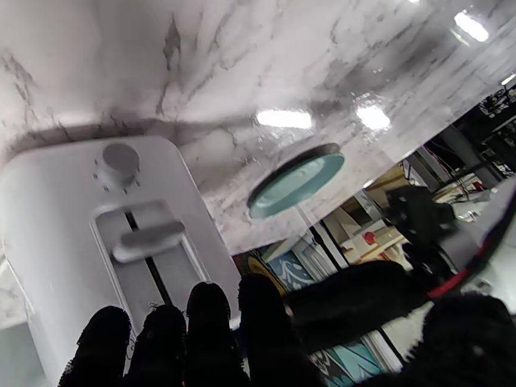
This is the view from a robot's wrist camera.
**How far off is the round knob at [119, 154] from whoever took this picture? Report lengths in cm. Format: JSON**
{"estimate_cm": 21.5}

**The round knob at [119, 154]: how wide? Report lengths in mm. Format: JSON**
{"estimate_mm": 23}

